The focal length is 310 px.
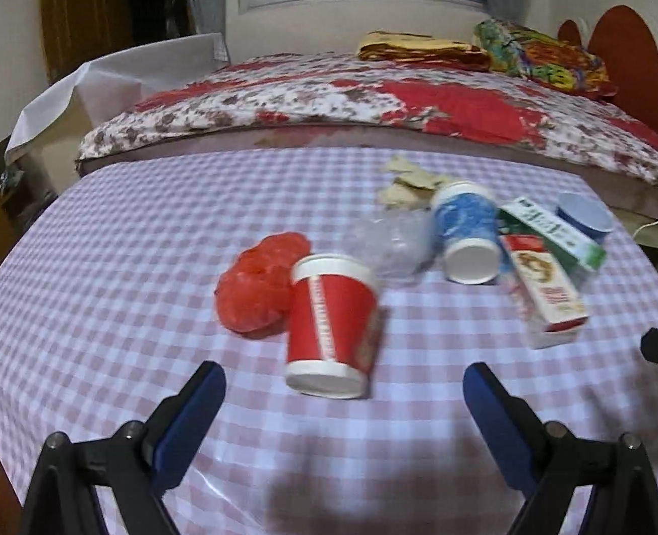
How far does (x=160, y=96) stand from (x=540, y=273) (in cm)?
110.2

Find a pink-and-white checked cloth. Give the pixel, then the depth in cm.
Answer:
(98,288), 29.5 cm

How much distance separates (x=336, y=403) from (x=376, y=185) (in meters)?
0.30

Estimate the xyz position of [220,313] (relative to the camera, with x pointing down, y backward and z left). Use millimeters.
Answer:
(36, -231, 86)

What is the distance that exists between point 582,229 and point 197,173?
1.867 ft

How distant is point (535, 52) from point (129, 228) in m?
1.57

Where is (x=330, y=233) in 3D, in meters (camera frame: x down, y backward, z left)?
(-0.038, -0.340, -0.002)

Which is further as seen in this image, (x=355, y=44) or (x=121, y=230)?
(x=355, y=44)

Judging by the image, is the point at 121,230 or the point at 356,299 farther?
the point at 121,230

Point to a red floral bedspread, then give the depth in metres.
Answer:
[401, 102], 0.497 metres

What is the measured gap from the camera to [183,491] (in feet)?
0.48

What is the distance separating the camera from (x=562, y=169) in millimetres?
458

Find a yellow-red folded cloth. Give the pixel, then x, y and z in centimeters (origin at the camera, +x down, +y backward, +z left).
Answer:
(415, 46), at (-82.3, -89.5, -30.9)

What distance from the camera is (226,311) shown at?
22.4 cm

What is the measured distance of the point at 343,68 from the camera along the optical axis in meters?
0.77

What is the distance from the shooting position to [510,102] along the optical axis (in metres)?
0.49

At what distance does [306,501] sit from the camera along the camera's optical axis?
0.15 meters

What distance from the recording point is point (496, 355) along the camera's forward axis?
8.35 inches

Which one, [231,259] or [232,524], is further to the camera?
[231,259]

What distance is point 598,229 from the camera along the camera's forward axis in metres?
0.24
